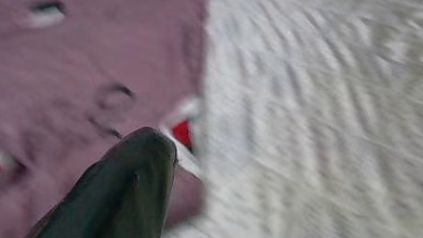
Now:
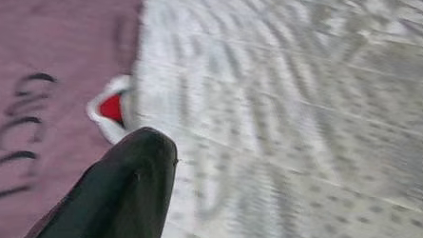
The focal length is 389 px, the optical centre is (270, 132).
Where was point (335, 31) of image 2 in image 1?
[396, 57]
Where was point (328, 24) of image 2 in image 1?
[389, 48]
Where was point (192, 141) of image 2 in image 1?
[259, 171]
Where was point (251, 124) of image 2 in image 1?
[313, 157]
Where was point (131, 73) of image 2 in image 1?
[199, 91]
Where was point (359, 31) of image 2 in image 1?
[421, 59]
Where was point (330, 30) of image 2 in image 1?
[391, 56]
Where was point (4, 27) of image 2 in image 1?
[82, 32]
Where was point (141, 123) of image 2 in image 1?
[209, 146]
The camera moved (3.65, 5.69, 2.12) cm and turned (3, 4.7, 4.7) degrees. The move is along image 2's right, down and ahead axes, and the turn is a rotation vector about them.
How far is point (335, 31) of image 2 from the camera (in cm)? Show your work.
In image 1: (396, 57)
Lens distortion: small
Without the rotation = (396, 57) rotated by (-3, -4.7, -4.7) degrees = (355, 71)
Disparity in y = 71 - 31 = 40 px
Pixels from centre = 71 - 132 = -61 px
Depth = (focal length * move down - pixels from centre * move ahead) / disparity = (389 * 5.69 - (-61) * 2.12) / 40 = (2213.41 - (-129.32)) / 40 = 2342.73 / 40 = 58.6 cm
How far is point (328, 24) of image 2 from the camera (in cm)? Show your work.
In image 1: (389, 48)
Lens distortion: small
Without the rotation = (389, 48) rotated by (-3, -4.7, -4.7) degrees = (348, 63)
Disparity in y = 63 - 24 = 39 px
Pixels from centre = 63 - 132 = -69 px
Depth = (focal length * move down - pixels from centre * move ahead) / disparity = (389 * 5.69 - (-69) * 2.12) / 39 = (2213.41 - (-146.28)) / 39 = 2359.69 / 39 = 60.5 cm
